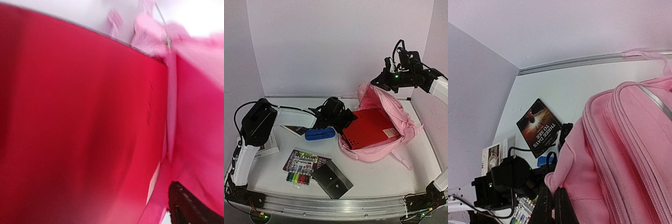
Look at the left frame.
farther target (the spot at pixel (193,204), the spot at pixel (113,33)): The spot at pixel (113,33).
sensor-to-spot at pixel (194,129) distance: 21.6 cm.
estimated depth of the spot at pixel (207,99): 19.8 cm.
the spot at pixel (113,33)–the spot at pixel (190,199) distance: 20.1 cm.
